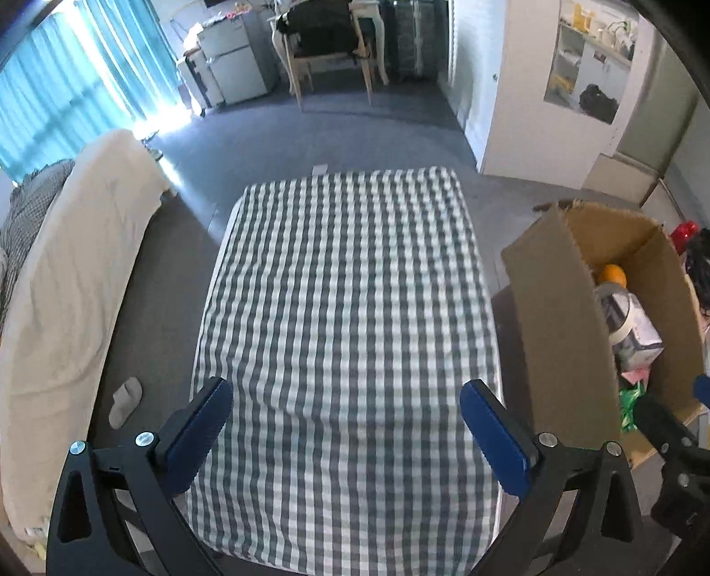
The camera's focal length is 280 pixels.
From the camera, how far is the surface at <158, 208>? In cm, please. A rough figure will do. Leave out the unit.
129

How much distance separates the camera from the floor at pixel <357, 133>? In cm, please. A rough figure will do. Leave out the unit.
132

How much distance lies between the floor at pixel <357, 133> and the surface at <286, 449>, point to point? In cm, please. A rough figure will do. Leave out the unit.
146

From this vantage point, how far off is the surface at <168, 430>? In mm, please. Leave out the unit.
63

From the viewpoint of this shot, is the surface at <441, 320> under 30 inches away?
yes

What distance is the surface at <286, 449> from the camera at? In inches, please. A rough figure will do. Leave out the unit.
10

